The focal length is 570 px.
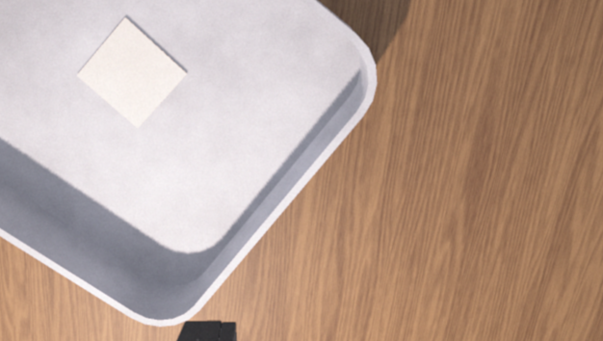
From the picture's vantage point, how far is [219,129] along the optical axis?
376 mm

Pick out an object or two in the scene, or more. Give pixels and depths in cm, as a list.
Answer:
- tile (131, 72): 36.2 cm
- tray (74, 154): 38.1 cm

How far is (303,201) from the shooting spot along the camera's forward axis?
0.40m

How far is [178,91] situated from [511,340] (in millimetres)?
308

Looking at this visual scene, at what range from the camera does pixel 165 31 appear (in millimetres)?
355

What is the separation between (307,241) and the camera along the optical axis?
40.7 centimetres

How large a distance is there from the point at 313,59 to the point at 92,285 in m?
0.20

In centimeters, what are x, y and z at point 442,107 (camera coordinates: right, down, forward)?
(9.2, -4.1, 37.6)

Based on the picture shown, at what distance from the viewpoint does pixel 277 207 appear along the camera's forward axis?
347mm

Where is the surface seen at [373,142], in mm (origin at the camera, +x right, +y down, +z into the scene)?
(48, -19, 383)

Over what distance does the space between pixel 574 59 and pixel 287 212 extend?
211 mm

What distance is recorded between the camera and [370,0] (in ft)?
1.16

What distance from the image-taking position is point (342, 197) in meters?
0.40

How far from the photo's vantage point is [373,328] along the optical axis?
43.2 cm
